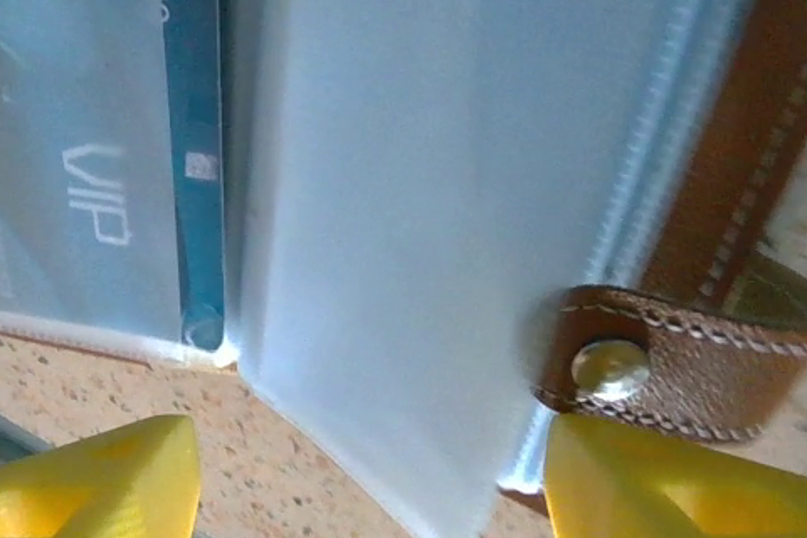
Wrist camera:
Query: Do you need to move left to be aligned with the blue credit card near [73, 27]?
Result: yes
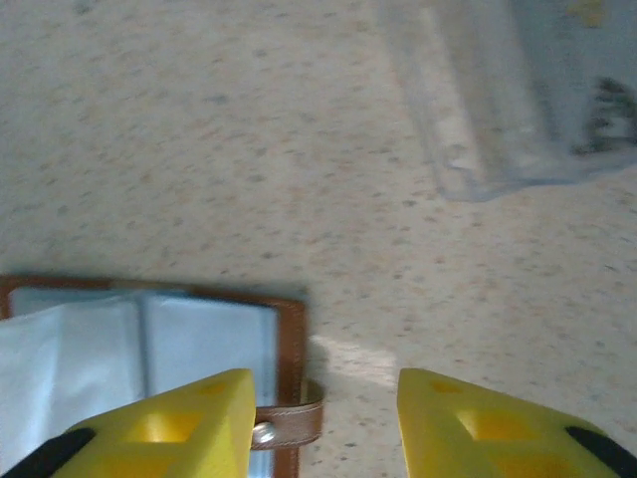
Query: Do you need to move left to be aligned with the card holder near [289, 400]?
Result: yes
